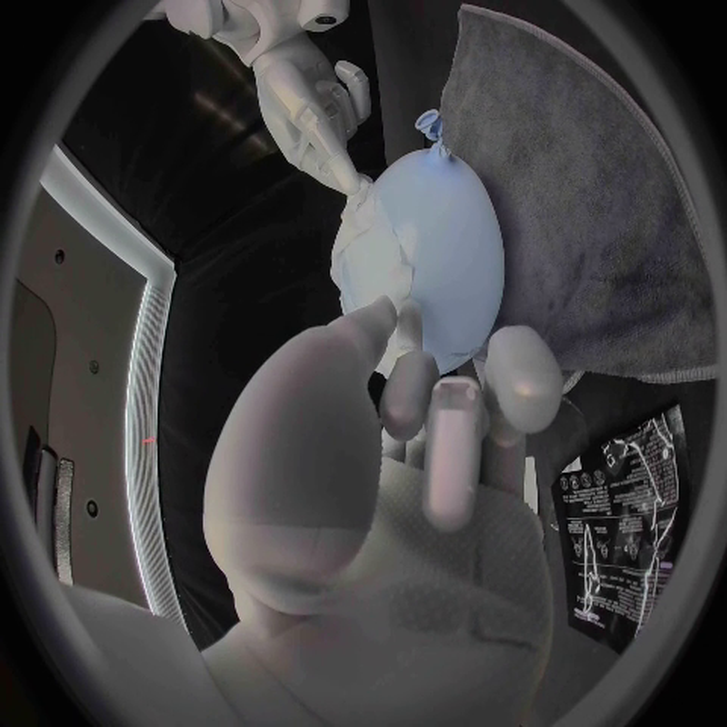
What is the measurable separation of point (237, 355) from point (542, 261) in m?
0.998

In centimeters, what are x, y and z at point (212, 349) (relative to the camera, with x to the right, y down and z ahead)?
(-74.6, -6.0, 83.2)

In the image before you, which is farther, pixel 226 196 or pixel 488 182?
pixel 226 196

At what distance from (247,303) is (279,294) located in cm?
17.3

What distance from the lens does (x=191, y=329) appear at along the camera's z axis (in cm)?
86.6

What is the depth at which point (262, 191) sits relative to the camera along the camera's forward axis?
87.2 centimetres

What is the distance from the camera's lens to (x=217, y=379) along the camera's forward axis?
0.809 m

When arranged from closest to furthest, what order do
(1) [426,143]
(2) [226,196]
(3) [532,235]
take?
(3) [532,235]
(1) [426,143]
(2) [226,196]

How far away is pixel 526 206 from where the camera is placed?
0.392ft

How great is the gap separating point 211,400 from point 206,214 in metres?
0.841

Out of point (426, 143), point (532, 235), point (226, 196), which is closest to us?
point (532, 235)

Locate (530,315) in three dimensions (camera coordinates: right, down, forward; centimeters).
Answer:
(15.3, -3.6, 15.3)

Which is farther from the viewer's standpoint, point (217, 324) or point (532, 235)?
point (217, 324)

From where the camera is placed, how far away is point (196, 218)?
0.829m

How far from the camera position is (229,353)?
0.817 metres

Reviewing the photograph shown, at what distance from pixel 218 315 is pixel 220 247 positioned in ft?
1.133

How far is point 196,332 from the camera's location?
859 millimetres

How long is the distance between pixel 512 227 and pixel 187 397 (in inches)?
50.17

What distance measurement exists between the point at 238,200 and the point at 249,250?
0.286 metres

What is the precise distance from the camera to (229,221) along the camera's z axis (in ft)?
3.000

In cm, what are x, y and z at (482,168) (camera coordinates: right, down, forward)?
(11.8, -16.0, 15.3)

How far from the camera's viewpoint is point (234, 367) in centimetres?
80.6
